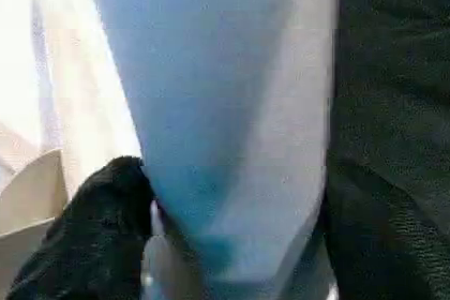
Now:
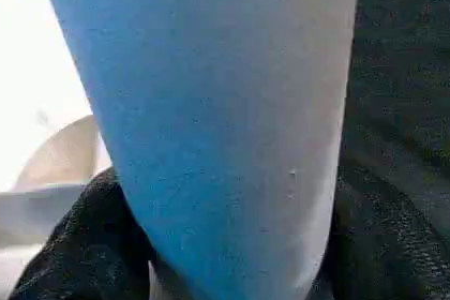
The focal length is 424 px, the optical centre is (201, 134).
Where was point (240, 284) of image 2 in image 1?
moved
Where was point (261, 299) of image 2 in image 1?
moved
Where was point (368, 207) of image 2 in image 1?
on the gripper
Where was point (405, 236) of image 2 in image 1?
on the gripper
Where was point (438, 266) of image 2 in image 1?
on the gripper
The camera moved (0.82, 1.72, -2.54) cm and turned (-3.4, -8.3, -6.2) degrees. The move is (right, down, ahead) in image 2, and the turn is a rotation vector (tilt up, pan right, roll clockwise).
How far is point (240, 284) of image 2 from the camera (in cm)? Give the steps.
Match in image 1: it moved, so can't triangulate
Depth ≈ 8.1 cm
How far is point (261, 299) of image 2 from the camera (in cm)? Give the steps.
Match in image 1: it moved, so can't triangulate
Depth ≈ 8.4 cm
